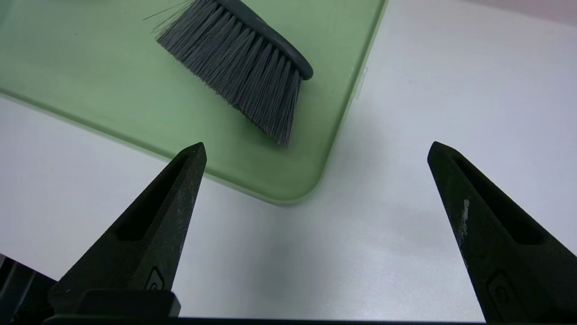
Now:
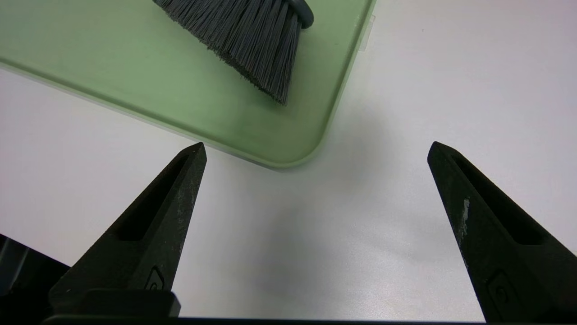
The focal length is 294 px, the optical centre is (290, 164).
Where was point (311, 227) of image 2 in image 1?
[310, 259]
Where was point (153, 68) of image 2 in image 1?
[166, 110]
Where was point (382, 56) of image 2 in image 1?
[374, 104]
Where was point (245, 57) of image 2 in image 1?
[253, 110]
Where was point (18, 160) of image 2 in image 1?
[36, 192]
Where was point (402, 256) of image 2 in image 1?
[393, 287]
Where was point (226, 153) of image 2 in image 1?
[231, 188]
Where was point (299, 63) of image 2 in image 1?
[300, 108]
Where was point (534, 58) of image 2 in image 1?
[508, 108]
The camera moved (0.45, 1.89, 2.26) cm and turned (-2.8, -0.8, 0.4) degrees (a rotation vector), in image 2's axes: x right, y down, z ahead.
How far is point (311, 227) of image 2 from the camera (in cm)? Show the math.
Match in image 1: (310, 259)
Lens distortion: small
Without the rotation = (310, 259) rotated by (2.8, 0.8, -0.4) degrees = (314, 243)
Shift in y = 243 - 227 = 16 px
Pixels from centre = 243 - 164 = 79 px
Depth = (focal length × move down - pixels from centre × move ahead) / shift = (294 × 1.89 - 79 × 2.26) / 16 = (555.66 - 178.54) / 16 = 377.12 / 16 = 23.6 cm
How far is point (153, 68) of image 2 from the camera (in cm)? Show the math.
Match in image 1: (166, 110)
Lens distortion: small
Without the rotation = (166, 110) rotated by (2.8, 0.8, -0.4) degrees = (169, 96)
Shift in y = 96 - 68 = 28 px
Pixels from centre = 96 - 164 = -68 px
Depth = (focal length × move down - pixels from centre × move ahead) / shift = (294 × 1.89 - (-68) × 2.26) / 28 = (555.66 - (-153.68)) / 28 = 709.34 / 28 = 25.3 cm
